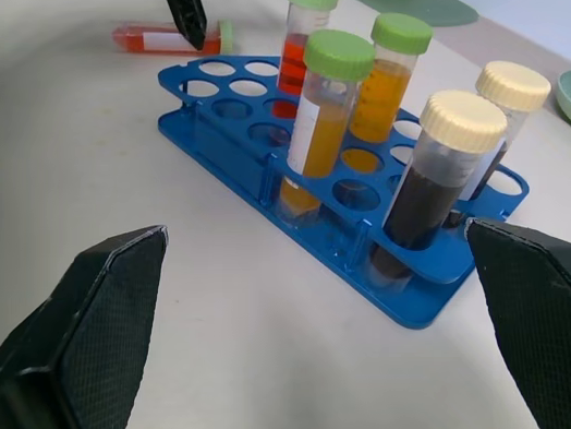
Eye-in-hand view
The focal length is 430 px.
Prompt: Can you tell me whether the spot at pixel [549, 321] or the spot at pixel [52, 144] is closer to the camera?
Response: The spot at pixel [549, 321].

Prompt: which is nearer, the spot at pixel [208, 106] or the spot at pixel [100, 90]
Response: The spot at pixel [208, 106].

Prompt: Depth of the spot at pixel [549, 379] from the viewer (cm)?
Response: 7.3 cm.

